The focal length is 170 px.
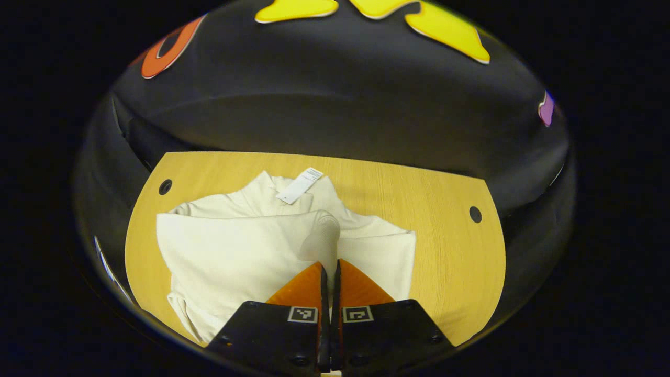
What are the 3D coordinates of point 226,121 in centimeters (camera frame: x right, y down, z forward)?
(-19.5, -14.8, 23.0)

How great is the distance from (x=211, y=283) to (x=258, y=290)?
8.0 centimetres

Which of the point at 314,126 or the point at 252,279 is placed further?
the point at 314,126

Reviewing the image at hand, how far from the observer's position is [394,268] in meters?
0.191

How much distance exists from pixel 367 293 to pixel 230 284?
0.191 m

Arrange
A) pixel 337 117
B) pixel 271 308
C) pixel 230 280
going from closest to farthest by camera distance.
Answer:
pixel 271 308 < pixel 230 280 < pixel 337 117

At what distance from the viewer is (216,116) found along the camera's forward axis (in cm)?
21.7

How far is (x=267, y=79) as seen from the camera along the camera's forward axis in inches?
6.64

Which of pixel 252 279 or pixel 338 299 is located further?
pixel 252 279

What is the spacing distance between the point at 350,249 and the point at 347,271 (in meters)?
0.077

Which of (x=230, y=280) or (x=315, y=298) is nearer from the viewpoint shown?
(x=315, y=298)

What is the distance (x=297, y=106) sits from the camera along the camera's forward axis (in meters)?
0.215

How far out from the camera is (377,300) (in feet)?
0.261

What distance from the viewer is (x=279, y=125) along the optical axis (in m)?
0.249

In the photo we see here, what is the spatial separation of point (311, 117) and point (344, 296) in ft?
0.846

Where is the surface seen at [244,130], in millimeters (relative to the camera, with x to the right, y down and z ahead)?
(-163, -129, 254)

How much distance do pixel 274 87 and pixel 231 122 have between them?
0.377ft

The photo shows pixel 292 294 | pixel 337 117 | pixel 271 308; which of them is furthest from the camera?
pixel 337 117

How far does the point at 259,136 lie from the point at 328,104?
0.144m

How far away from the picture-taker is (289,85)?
18.1 cm

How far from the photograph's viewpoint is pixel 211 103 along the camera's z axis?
189 mm

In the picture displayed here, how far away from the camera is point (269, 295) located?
6.40 inches

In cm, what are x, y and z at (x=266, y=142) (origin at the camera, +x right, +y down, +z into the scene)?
(-12.7, -10.8, 28.2)
